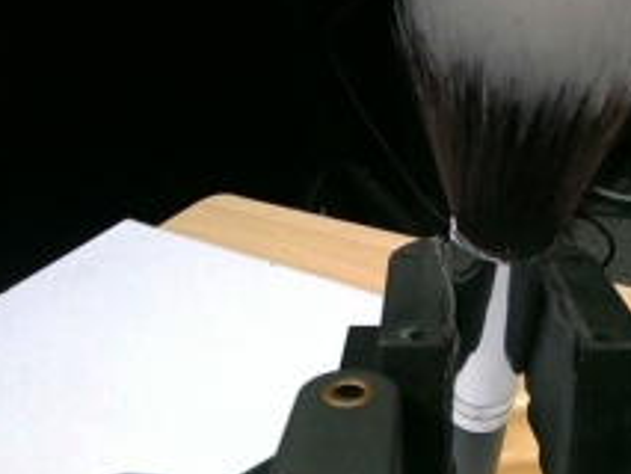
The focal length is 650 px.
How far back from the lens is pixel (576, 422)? about 0.070 m
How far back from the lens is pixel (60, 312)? about 0.536 m
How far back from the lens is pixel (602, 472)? about 0.071 m
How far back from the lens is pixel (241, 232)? about 0.619 m
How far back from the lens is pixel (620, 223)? about 1.643 m
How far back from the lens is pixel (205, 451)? about 0.368 m
